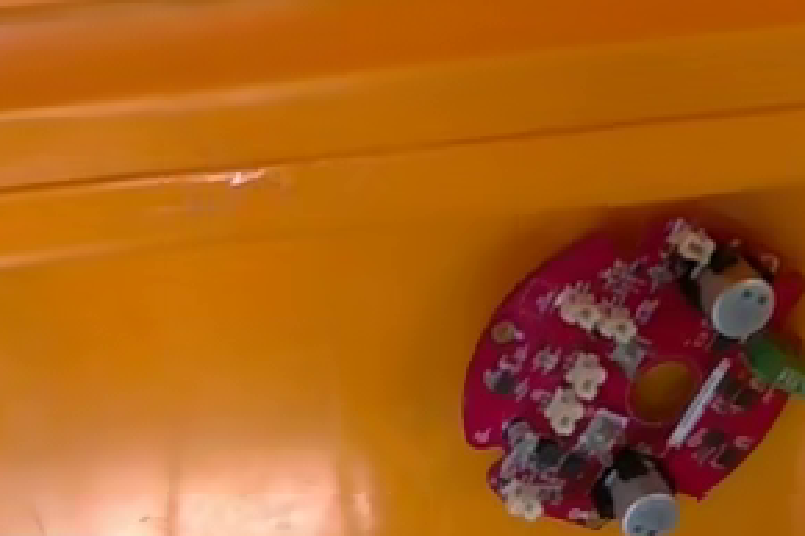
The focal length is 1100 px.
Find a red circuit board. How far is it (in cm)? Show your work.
Position in the image: (564, 370)
Edges: (463, 416), (787, 326)
Size in the image = √((787 − 463)² + (416 − 326)²) = 336 px
Actual size ≈ 8.7 cm
Depth = focal length × actual size / size in the image = 1100 × 8.7 / 336 = 28.5 cm
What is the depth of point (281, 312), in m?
0.27
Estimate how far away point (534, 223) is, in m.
0.27
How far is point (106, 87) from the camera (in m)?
0.20
